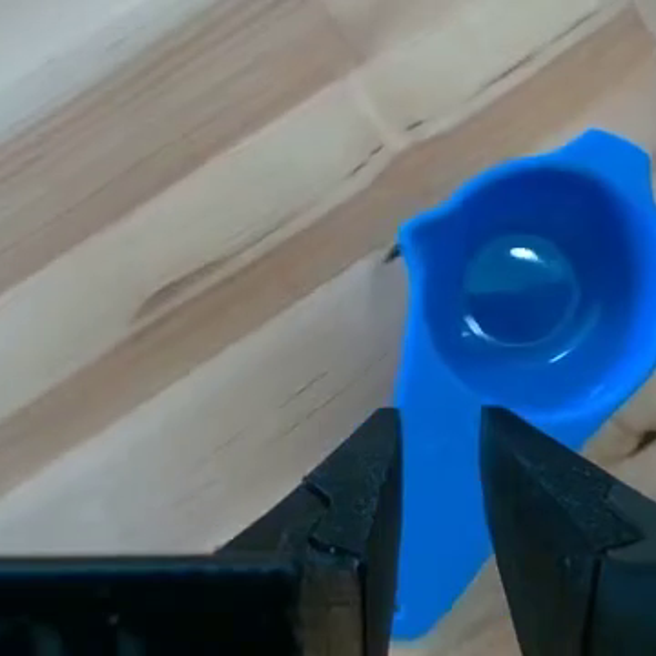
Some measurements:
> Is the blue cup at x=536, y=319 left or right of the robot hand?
Right.
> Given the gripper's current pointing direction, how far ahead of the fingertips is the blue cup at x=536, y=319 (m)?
0.044 metres.
